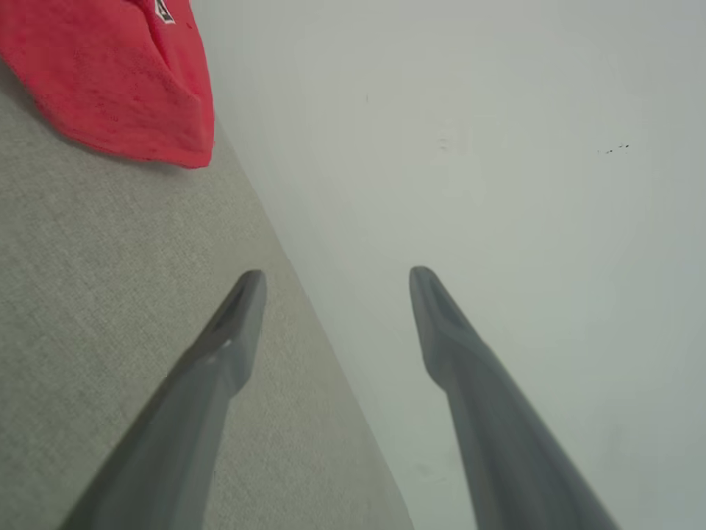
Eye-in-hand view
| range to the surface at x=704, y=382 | 64.5cm. |
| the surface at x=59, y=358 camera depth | 15.7cm. |
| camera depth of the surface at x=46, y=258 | 16.3cm. |
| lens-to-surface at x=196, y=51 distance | 24.8cm. |
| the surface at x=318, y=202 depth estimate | 61.8cm. |
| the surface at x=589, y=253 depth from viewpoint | 62.0cm. |
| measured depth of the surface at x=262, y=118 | 56.9cm. |
